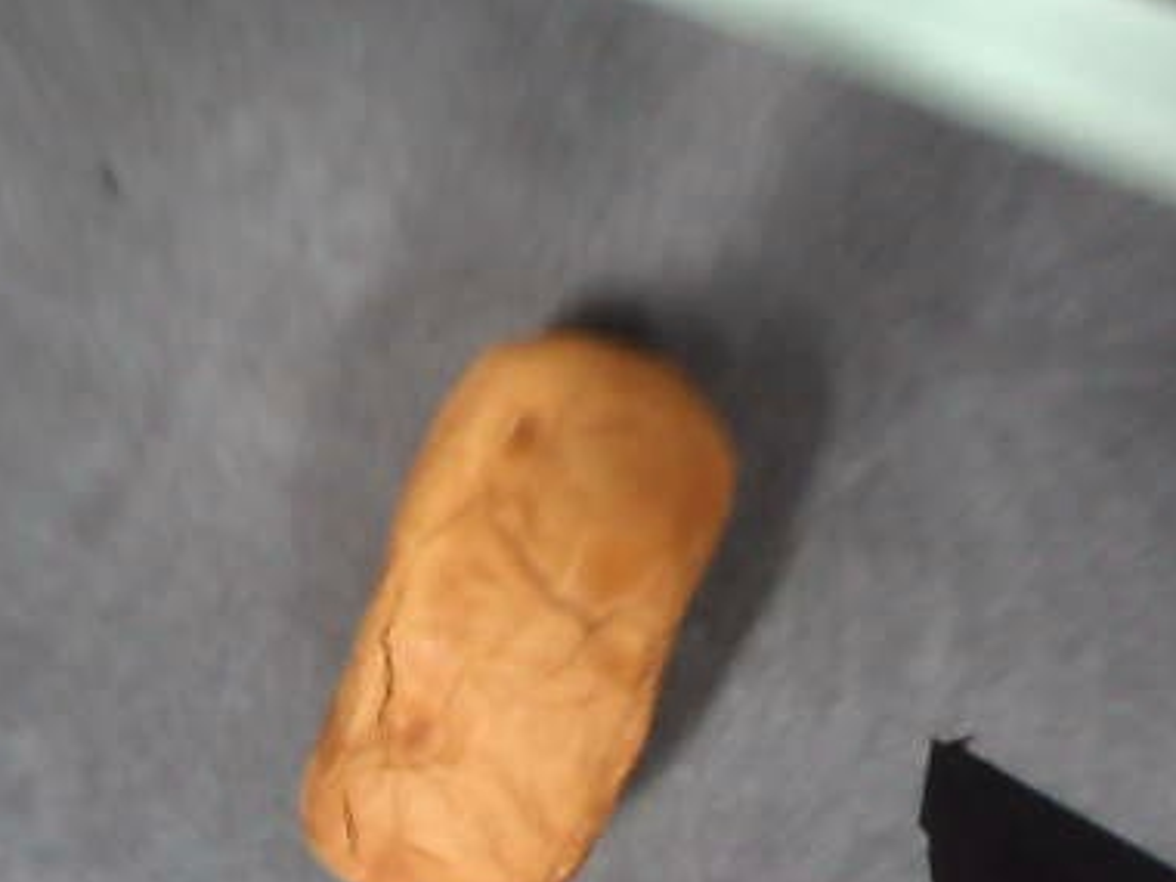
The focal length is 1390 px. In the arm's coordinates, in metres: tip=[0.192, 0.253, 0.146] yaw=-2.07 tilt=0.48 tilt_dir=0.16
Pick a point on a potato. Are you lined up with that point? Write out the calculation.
Potato: pixel (524, 620)
Spot straight below the gripper: (606, 679)
Gap right in the picture ≈ -0.011 m
Gap up in the picture ≈ 0.008 m
Picture right, in the arm's axes = (cos(yaw), sin(yaw)) = (cos(-2.07), sin(-2.07)) = (-0.479, -0.878)
Picture up, in the arm's axes = (-sin(yaw), cos(yaw)) = (0.878, -0.479)
Move = gap right · picture right + gap up · picture up = -0.011 · (-0.479, -0.878) + 0.008 · (0.878, -0.479) = (0.012, 0.006) m
Goal = tip + move = (0.192, 0.253) + (0.012, 0.006) = (0.204, 0.259) m
Distance to move = √(0.012² + 0.006²) = 0.013 m
Lined up (within 0.02 m)? 0.013 < 0.02, so yes
